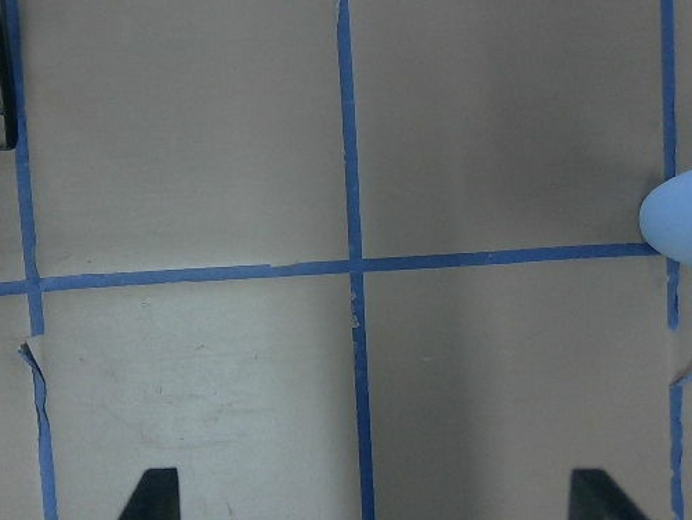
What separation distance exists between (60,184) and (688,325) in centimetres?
48.9

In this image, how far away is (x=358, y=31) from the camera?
474 millimetres

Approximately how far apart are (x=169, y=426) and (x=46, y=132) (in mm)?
239

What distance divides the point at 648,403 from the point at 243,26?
420mm

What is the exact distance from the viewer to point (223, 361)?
483 millimetres

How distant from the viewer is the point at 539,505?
505 millimetres

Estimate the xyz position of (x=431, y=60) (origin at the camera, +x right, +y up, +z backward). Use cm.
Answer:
(6.4, 14.9, -47.9)

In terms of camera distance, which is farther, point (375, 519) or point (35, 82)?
point (375, 519)

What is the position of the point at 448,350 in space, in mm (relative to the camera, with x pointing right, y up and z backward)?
(78, -69, -494)

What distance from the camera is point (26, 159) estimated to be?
0.47 meters

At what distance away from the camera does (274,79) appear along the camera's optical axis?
18.61 inches

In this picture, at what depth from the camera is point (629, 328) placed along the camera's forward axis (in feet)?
1.64

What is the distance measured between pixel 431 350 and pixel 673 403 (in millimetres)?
193

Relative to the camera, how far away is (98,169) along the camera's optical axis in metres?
0.47

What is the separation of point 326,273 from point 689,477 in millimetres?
326

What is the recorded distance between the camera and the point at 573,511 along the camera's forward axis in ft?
0.48

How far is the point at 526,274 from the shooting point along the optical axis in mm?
494

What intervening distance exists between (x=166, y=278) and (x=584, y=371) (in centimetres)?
32.7

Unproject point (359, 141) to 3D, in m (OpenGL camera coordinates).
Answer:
(0.010, 0.088, -0.480)
